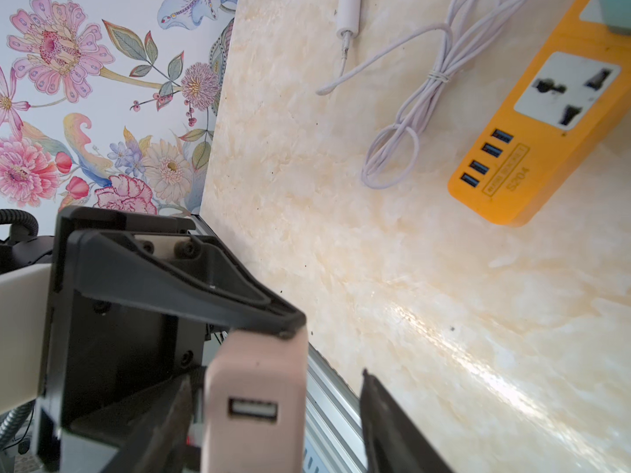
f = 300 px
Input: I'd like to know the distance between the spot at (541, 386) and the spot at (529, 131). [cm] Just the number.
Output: 15.6
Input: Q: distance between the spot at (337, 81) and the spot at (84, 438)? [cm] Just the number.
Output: 33.6
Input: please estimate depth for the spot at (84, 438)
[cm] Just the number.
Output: 9.1
